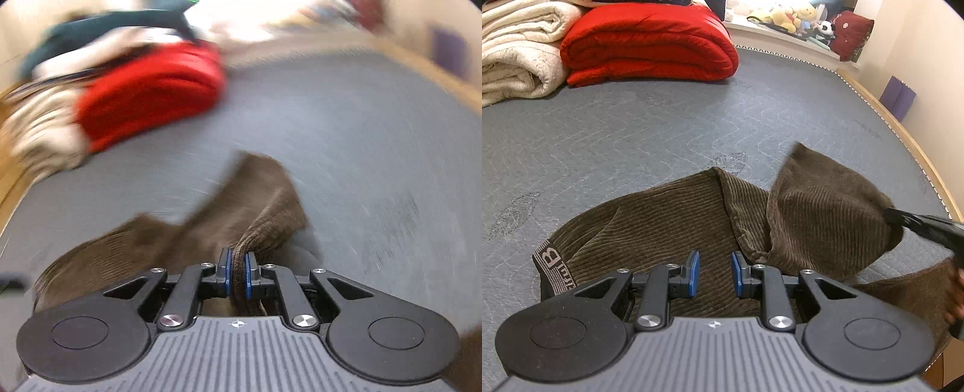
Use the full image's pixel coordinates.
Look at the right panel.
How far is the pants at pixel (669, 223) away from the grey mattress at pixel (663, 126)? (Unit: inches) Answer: That's roughly 10.7 inches.
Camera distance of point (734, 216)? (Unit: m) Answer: 0.366 meters from the camera.
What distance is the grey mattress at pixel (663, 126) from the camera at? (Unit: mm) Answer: 514 millimeters.
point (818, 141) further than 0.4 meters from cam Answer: Yes.
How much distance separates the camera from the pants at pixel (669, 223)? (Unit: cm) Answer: 35.4 centimeters.
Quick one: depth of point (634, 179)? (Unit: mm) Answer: Roughly 409 millimeters from the viewpoint.
